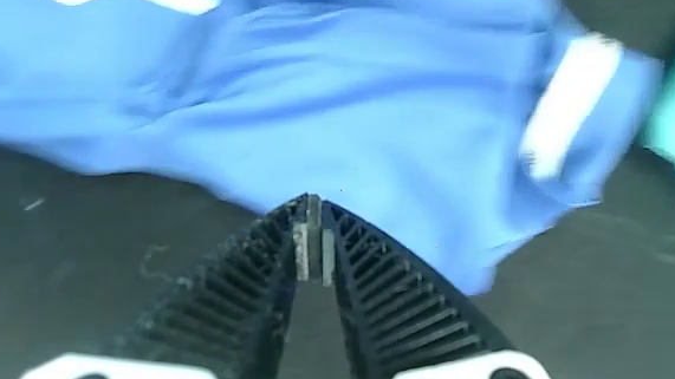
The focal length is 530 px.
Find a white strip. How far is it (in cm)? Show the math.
Pixel: (565, 104)
Opposite edges: (544, 93), (587, 116)
Size in the image = √((587 − 544)² + (116 − 93)²) = 49 px
Physical size ≈ 1.9 cm
Distance = focal length × physical size ÷ size in the image = 530 × 1.9 ÷ 49 = 20.6 cm
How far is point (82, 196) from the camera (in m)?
0.225
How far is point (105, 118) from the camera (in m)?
0.201
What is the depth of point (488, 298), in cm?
23.9
